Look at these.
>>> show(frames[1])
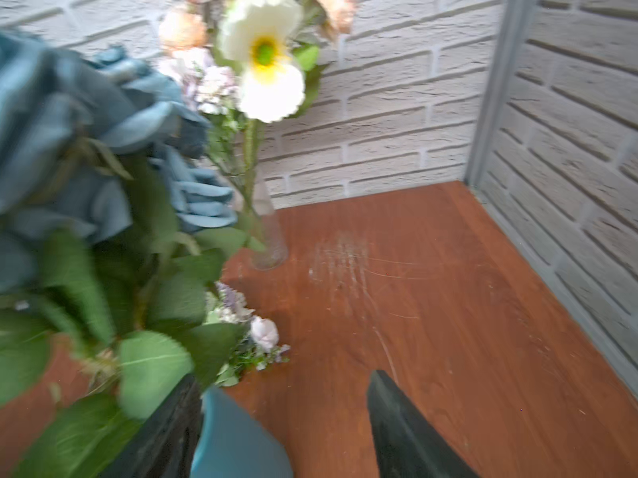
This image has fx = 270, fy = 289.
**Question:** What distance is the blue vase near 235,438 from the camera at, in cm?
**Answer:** 18.7

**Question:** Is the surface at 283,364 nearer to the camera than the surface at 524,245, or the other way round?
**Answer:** surface at 283,364

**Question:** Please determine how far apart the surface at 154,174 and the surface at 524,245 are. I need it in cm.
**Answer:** 64.0

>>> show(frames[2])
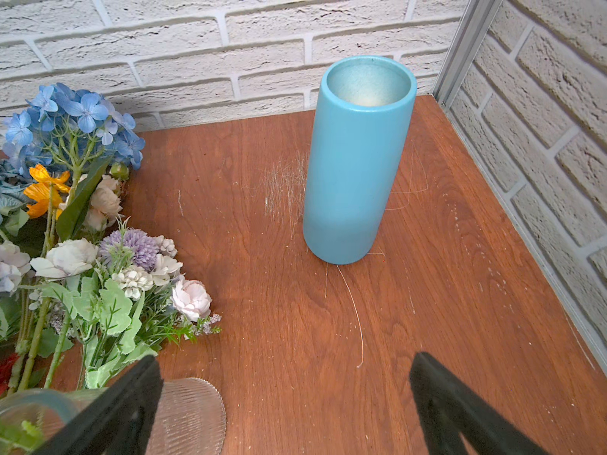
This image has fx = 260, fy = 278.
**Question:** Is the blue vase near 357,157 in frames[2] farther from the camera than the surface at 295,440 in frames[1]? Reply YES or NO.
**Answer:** NO

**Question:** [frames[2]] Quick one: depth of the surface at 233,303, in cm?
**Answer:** 33.0

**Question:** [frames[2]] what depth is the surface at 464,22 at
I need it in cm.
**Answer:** 45.1

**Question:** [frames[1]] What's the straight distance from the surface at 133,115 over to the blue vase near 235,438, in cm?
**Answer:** 20.2

